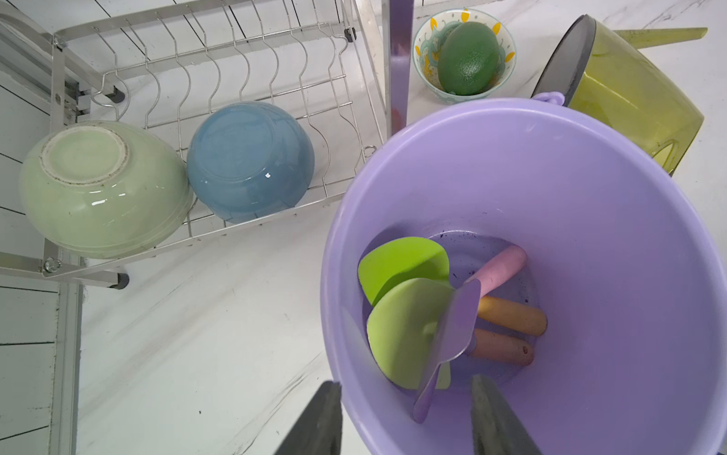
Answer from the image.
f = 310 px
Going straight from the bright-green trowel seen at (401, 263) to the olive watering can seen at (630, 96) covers 10 in.
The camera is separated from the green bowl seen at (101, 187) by 10 in.
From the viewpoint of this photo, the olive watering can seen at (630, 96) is 10 in away.
